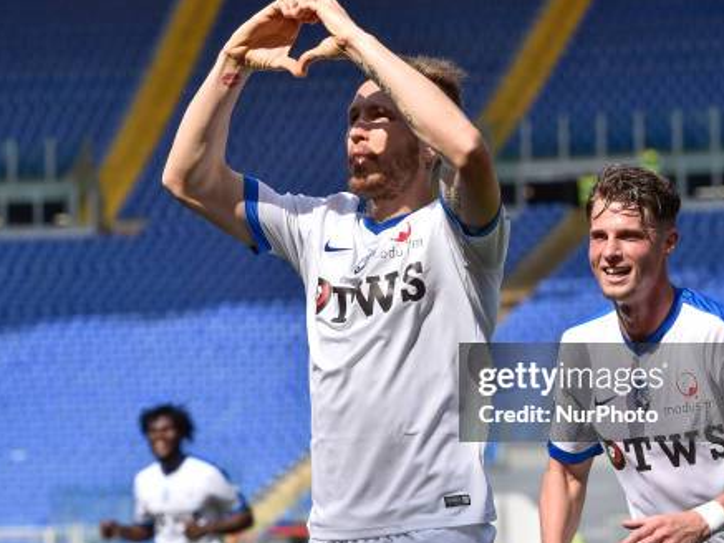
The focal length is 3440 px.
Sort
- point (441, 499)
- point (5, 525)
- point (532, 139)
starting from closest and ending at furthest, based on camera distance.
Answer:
point (441, 499) → point (5, 525) → point (532, 139)

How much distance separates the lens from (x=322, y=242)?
8.00m

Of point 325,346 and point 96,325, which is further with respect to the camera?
point 96,325

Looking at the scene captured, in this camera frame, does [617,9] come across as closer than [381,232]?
No

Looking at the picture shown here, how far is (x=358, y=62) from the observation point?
7435 mm

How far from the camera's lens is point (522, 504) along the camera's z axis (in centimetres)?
2521

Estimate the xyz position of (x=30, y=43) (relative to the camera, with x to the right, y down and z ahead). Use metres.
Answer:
(-3.98, -2.74, 41.42)

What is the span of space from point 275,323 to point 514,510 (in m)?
11.1

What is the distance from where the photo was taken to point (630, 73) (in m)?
39.0

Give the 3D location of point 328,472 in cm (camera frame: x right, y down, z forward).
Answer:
(-7, 45, 768)

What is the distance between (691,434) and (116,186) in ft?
104

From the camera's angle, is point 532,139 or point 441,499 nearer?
point 441,499

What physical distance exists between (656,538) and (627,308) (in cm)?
138

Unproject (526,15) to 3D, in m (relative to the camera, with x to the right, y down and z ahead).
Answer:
(1.90, -2.97, 39.91)

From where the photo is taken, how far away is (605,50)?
39.3 metres

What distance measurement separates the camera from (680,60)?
127 feet

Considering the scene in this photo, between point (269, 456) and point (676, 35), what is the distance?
27.8ft

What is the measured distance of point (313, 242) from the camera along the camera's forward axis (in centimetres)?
806

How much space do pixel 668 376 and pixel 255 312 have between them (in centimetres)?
2824

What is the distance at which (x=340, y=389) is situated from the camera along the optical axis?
7621mm

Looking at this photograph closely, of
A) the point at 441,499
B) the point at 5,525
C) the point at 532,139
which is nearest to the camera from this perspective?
the point at 441,499

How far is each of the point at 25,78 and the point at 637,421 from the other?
33578 mm

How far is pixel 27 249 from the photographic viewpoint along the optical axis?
129ft
